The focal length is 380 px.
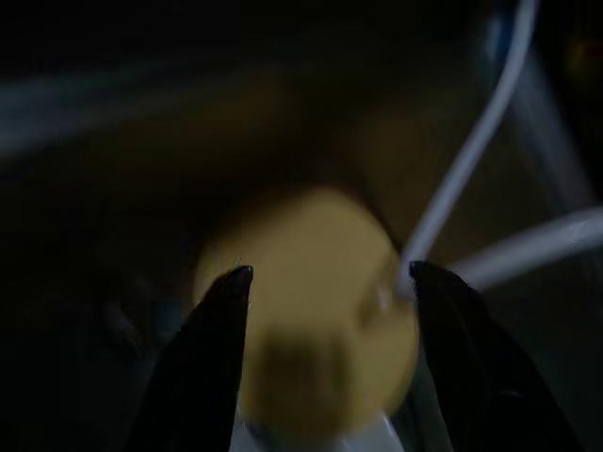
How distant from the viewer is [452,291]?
0.292ft

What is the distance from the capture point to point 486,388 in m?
0.067

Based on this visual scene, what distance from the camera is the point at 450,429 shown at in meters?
0.079

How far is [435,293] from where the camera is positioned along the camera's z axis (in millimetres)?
92

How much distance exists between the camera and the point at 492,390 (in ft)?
0.218

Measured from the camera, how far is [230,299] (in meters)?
0.094

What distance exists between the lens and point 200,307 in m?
0.091

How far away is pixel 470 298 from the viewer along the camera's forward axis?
86mm
